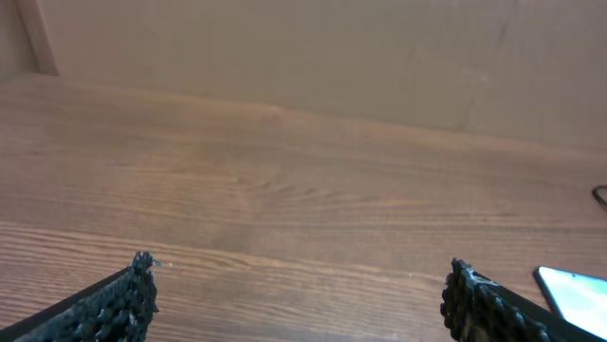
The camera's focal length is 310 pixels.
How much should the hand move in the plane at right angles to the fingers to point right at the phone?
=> Right: 10.8in; down: 6.8in
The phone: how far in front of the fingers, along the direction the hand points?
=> 6.1in
